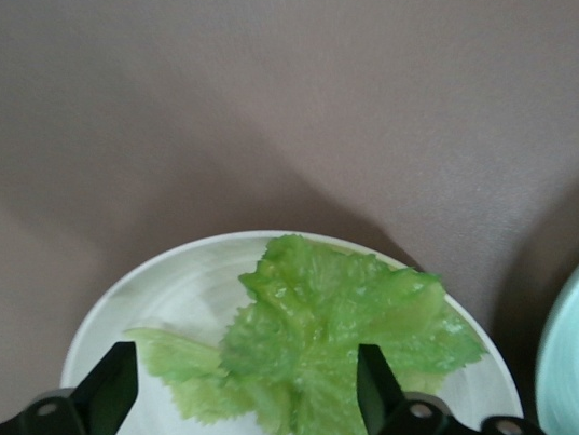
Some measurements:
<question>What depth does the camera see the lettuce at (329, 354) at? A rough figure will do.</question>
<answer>198 mm</answer>
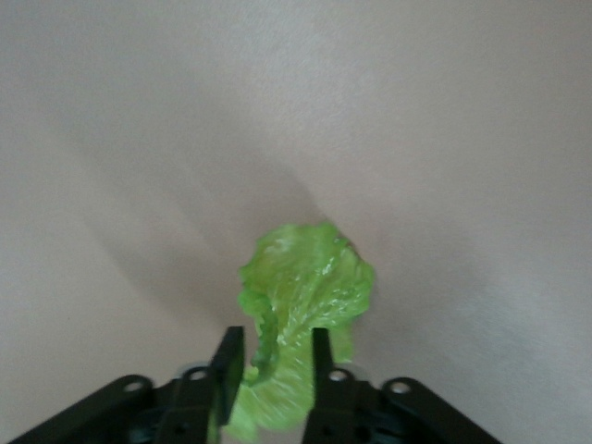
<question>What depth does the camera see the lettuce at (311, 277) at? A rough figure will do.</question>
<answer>192 mm</answer>
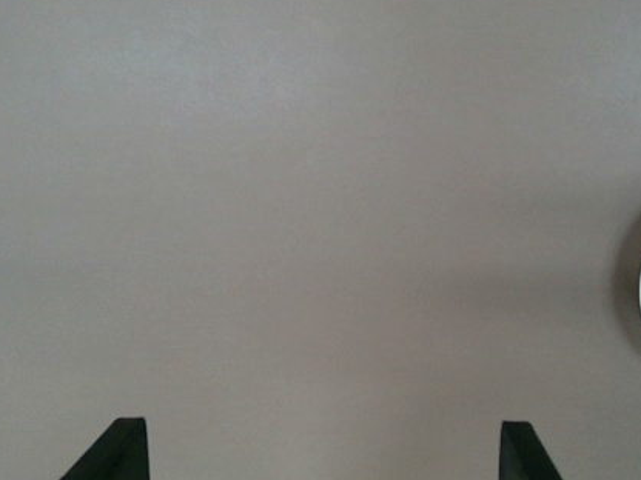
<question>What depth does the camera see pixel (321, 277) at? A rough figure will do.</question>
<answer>634 mm</answer>
